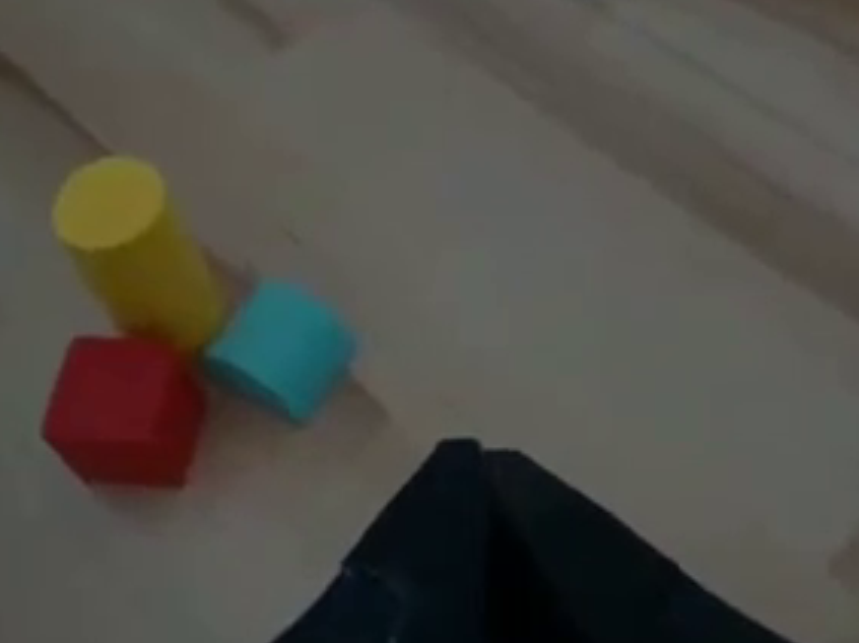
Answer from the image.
**Question:** Which of the two gets the smaller horizontal pixel coordinate, the rounded blue block near (281, 351) or the red block near (126, 400)?
**Answer:** The red block

**Question:** If the red block near (126, 400) tows the rounded blue block near (281, 351) behind it, which way is the pair heading in the image, right or left?
**Answer:** Left

